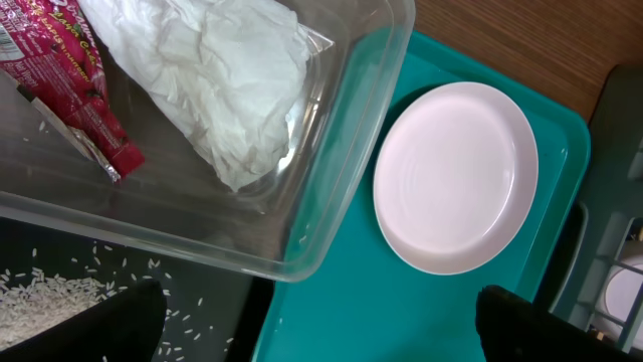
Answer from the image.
[request] Tell me how the hand must move, in its own frame, to be at the red snack wrapper at (50,58).
[reply] 16.2 cm left, 5.3 cm up and 13.4 cm forward to get there.
